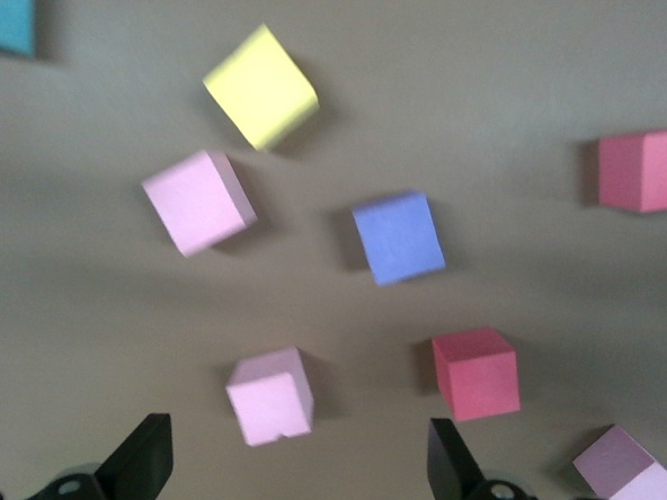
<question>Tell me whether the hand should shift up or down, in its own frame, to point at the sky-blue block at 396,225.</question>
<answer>up</answer>
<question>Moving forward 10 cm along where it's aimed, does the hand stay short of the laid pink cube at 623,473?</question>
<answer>yep</answer>
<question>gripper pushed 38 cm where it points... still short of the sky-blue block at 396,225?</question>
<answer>nope</answer>
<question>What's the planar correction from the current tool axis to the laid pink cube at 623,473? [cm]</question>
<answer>right 29.6, then down 15.2</answer>
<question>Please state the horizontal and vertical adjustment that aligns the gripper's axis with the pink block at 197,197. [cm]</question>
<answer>left 9.3, then up 10.7</answer>
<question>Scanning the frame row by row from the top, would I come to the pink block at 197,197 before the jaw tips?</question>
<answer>yep</answer>
